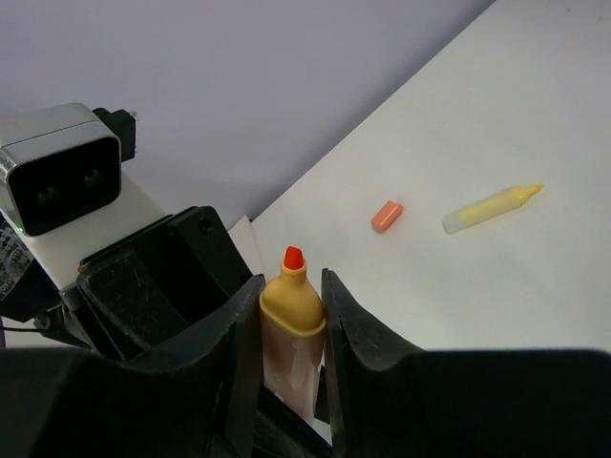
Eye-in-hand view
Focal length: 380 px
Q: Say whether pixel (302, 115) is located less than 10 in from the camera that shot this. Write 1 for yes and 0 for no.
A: 0
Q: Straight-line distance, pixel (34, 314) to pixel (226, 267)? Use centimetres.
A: approx 12.4 cm
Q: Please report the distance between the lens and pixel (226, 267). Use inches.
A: Maybe 6.9 in.
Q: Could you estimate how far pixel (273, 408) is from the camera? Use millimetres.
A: It's 143 mm away.
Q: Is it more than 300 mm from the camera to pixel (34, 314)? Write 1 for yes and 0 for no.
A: 0
